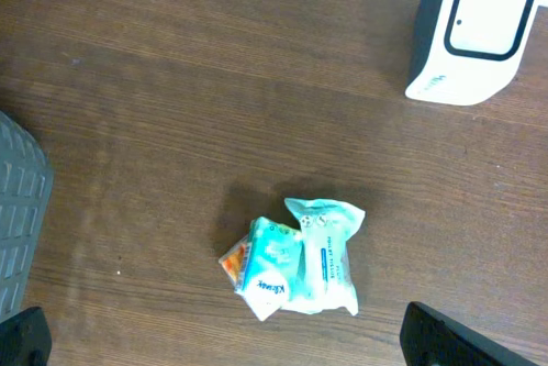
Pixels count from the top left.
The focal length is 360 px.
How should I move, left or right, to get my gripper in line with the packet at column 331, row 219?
Easy: right.

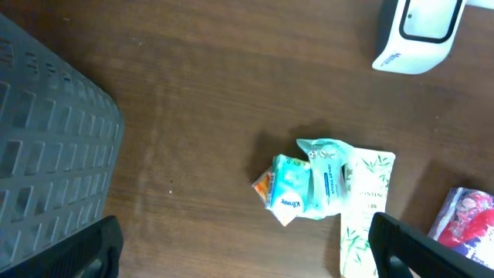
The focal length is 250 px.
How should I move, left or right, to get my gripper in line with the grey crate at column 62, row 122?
Easy: left.

